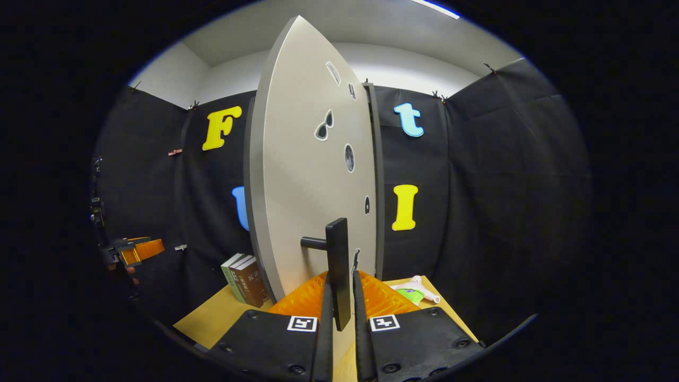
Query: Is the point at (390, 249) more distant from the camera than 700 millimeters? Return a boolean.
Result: true
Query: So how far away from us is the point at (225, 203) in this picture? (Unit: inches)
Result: 34.4 inches
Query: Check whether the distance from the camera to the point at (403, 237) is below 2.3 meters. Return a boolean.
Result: true
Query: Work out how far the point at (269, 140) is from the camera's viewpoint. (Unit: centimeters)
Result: 11.1 centimeters
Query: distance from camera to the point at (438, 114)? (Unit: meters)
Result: 0.977 meters
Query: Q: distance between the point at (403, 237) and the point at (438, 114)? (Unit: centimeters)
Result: 104.3 centimeters
